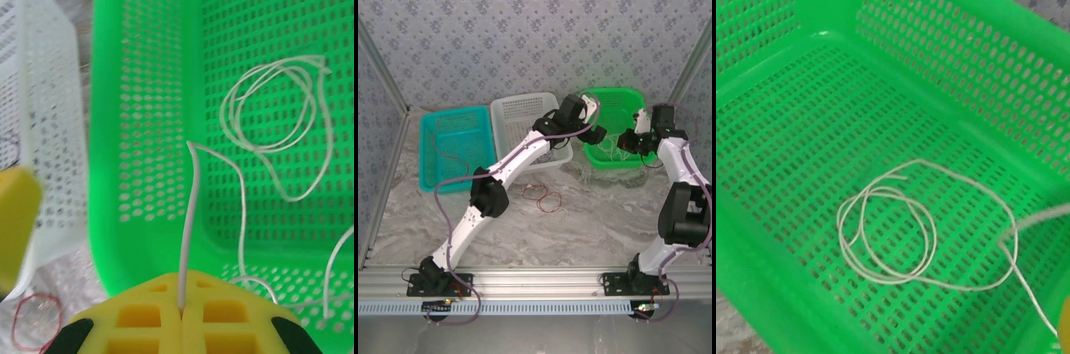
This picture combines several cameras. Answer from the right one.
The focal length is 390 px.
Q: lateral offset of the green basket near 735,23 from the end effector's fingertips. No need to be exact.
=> left: 10 cm
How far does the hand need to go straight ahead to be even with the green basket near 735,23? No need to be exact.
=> 26 cm
